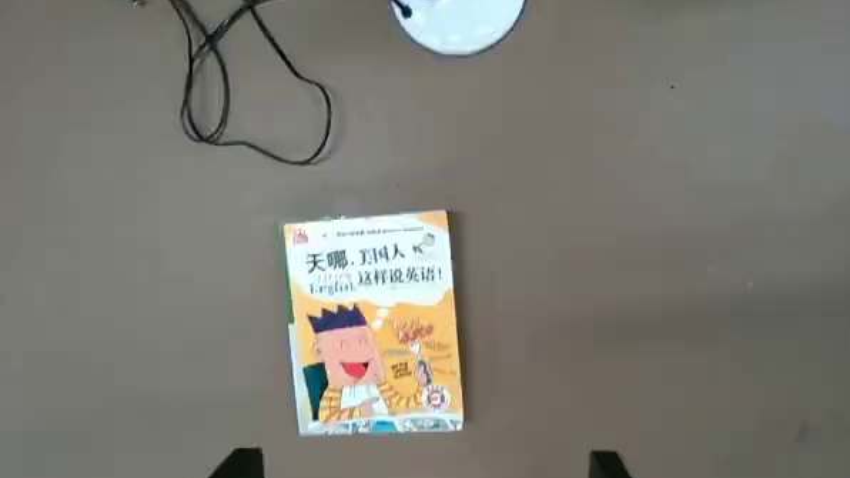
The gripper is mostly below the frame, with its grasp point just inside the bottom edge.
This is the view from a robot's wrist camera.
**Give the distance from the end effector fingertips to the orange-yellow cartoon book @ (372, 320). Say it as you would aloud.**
Forty-five centimetres

